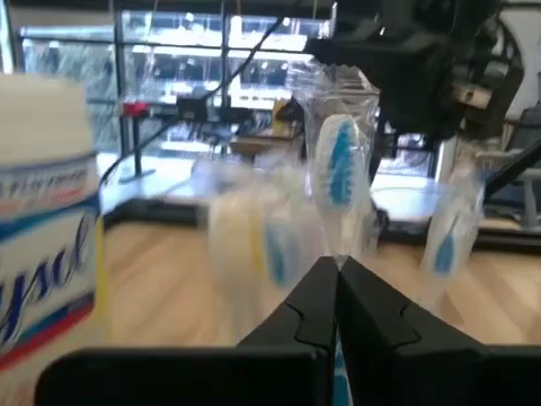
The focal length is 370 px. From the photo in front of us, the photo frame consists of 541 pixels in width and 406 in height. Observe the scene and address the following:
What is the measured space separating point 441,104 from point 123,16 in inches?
202.83

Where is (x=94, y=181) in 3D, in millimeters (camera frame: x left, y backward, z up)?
(86, -187, 11)

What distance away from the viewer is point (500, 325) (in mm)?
357

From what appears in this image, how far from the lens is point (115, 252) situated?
1.704ft

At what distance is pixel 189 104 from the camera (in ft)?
13.837

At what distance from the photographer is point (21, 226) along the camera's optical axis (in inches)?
5.88

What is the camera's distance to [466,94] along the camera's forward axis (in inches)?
9.47

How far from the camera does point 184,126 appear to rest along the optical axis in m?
4.312

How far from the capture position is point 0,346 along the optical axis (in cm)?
15.3

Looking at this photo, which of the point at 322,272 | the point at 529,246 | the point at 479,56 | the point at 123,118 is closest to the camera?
the point at 322,272

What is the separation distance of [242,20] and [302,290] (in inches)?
186.20

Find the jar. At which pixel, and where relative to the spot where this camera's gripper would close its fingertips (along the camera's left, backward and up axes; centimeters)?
[9,226], offset (11.8, -3.8, 1.1)

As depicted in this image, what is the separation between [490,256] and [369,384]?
56.5 cm

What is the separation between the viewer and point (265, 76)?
4292 mm

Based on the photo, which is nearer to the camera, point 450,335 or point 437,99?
point 450,335

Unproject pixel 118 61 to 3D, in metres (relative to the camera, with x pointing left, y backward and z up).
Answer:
(1.843, -4.654, 1.734)

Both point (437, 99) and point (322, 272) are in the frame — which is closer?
point (322, 272)

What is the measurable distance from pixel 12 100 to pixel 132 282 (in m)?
0.333
